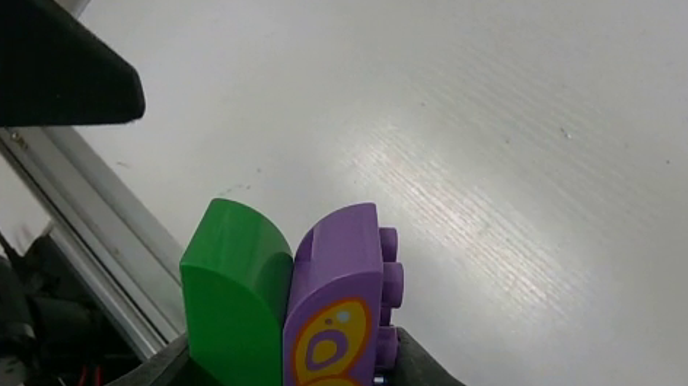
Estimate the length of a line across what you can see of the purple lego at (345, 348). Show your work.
True span ~ 2.4 cm
Endpoints: (283, 342), (396, 353)
Apparent span = sqrt((396 - 283)**2 + (353 - 342)**2) = 114 px
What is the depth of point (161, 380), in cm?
10.3
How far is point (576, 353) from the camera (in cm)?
33.9
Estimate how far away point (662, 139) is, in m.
0.337
